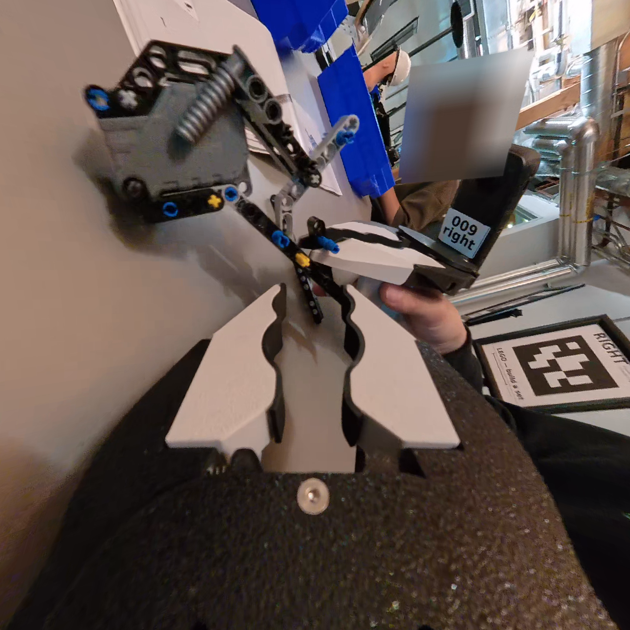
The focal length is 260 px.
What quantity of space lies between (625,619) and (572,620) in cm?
27.1

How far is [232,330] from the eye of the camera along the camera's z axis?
99mm

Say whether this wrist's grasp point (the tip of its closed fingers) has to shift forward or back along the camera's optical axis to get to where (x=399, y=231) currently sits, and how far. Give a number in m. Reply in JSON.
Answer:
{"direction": "forward", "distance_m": 0.079}

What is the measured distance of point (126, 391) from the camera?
0.302ft

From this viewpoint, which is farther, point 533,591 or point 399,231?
point 399,231

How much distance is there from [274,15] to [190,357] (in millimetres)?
460

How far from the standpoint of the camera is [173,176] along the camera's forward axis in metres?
0.097

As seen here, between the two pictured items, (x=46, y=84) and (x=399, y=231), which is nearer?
(x=46, y=84)

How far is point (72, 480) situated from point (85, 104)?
0.448 ft

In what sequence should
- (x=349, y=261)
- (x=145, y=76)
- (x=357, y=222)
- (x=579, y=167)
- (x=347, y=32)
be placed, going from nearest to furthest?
(x=145, y=76) < (x=349, y=261) < (x=357, y=222) < (x=347, y=32) < (x=579, y=167)

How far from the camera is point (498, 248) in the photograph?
11.942 ft

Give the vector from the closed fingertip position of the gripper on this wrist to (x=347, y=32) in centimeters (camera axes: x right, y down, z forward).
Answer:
(11.4, -95.9, 75.8)

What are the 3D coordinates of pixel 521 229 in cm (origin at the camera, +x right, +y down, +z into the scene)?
(272.7, -112.6, 349.6)

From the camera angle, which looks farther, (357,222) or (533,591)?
(357,222)

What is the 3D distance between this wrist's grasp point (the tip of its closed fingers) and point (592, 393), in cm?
79.3

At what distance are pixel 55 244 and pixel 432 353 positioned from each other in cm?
12.8

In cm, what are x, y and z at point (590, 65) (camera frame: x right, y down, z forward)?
(257.2, -232.4, 246.5)

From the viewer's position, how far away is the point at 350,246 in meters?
0.152

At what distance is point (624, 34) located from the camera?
234.0cm

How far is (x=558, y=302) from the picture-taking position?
10.377ft

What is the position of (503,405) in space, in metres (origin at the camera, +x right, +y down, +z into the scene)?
(0.268, 0.129, 0.377)

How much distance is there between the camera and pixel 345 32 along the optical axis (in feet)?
3.011

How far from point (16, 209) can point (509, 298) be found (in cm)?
453.3

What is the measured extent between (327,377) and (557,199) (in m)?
5.056

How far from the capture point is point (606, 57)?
2379mm

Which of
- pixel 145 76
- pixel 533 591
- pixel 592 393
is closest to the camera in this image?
pixel 533 591

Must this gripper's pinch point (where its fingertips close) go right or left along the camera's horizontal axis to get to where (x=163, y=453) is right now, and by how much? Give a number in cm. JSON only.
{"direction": "left", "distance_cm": 3.5}
